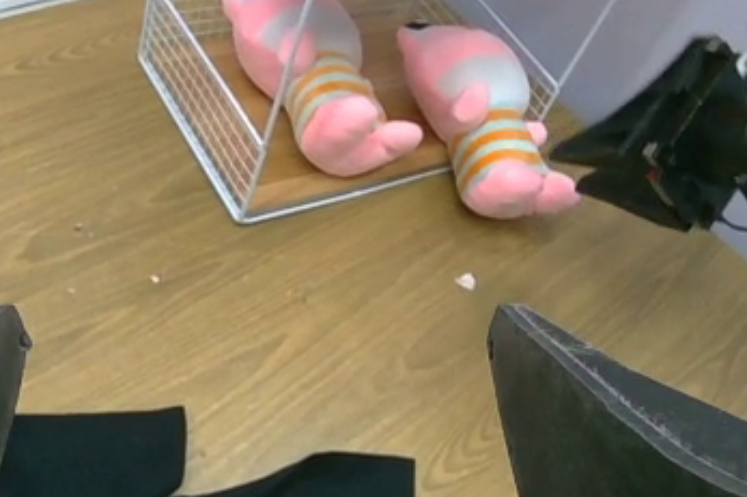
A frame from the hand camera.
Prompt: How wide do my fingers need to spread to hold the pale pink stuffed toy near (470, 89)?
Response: 7.8 cm.

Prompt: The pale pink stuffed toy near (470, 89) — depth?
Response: 67.9 cm.

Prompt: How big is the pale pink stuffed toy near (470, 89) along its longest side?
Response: 17.5 cm.

